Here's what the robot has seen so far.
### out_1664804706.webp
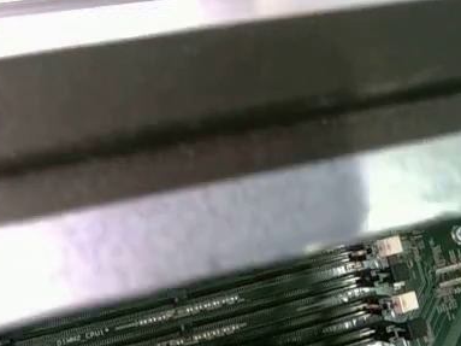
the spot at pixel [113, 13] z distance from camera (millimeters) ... 222
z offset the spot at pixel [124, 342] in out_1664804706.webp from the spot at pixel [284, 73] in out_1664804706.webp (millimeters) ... 133
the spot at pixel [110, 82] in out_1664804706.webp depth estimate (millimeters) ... 34
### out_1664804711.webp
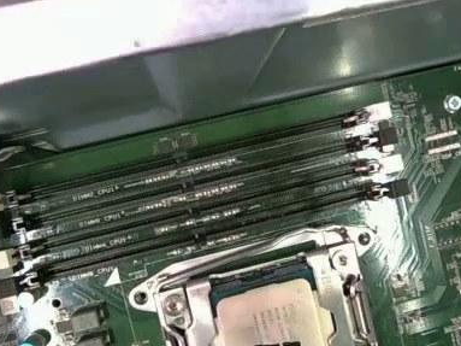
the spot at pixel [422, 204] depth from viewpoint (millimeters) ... 200
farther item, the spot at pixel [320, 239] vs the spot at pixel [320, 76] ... spot at pixel [320, 239]
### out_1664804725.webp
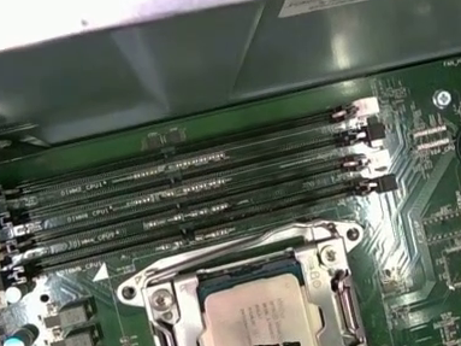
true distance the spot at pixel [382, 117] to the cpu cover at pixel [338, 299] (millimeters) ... 77
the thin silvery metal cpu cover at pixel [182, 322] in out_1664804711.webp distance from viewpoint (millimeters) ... 189
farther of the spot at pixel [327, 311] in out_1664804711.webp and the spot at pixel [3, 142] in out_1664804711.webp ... spot at pixel [327, 311] in out_1664804711.webp
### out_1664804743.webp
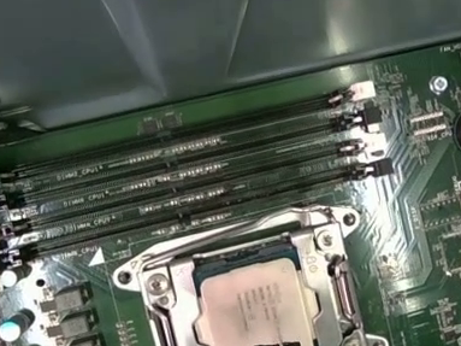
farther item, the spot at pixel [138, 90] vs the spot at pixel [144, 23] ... spot at pixel [138, 90]
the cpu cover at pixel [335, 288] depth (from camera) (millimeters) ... 191
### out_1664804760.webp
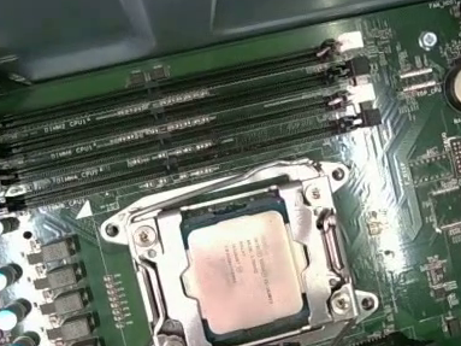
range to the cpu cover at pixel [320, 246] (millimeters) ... 191
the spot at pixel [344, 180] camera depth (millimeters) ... 197
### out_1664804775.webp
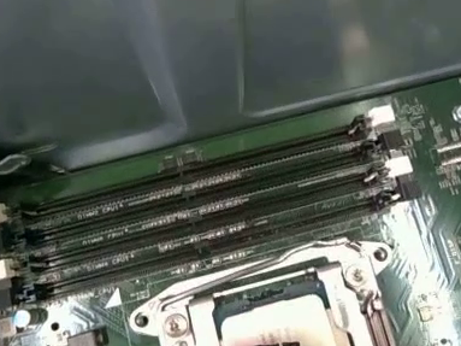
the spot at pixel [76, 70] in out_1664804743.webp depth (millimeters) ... 128
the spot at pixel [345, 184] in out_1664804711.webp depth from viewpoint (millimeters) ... 195
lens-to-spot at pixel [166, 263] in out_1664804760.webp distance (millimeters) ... 187
